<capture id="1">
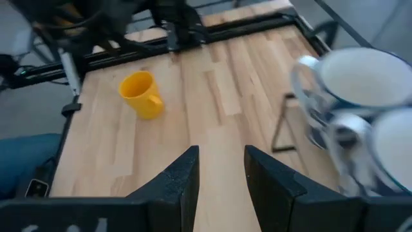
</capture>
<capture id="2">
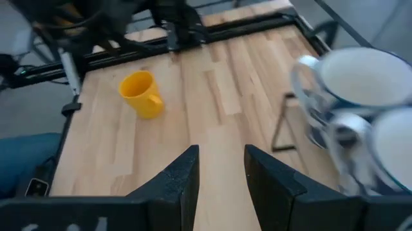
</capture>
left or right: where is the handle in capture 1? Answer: Right
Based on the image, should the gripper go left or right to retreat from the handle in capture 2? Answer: Left
